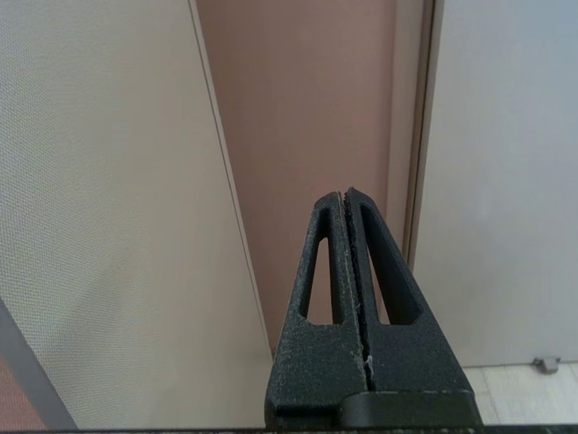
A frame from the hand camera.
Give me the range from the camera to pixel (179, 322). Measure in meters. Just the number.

0.367

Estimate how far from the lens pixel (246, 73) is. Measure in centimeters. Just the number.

57.1

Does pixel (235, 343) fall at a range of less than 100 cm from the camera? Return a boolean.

true

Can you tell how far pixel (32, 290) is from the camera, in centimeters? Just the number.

19.8

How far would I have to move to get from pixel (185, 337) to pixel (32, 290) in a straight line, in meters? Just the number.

0.202

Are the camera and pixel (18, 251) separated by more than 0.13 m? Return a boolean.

true

